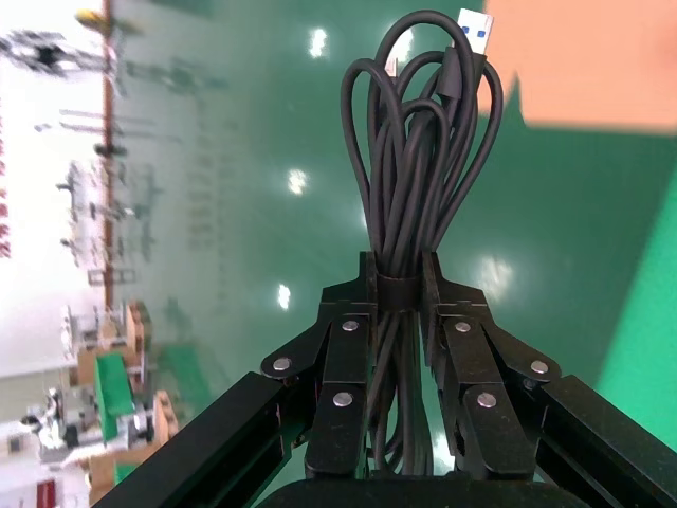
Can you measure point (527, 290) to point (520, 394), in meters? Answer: 0.351 m
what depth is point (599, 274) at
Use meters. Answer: 0.369 m
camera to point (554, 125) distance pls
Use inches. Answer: 15.5 in
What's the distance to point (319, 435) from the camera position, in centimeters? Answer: 8.6 cm
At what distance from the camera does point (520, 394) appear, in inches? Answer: 4.1 in
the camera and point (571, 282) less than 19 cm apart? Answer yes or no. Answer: no
